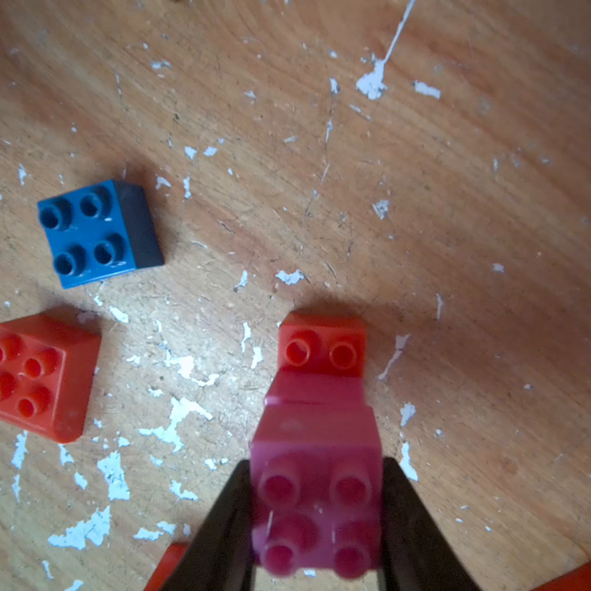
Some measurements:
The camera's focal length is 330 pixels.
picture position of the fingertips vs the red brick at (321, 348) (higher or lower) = lower
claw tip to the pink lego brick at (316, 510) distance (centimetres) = 2
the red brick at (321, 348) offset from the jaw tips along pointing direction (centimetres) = 3
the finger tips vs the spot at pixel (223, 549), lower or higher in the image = higher
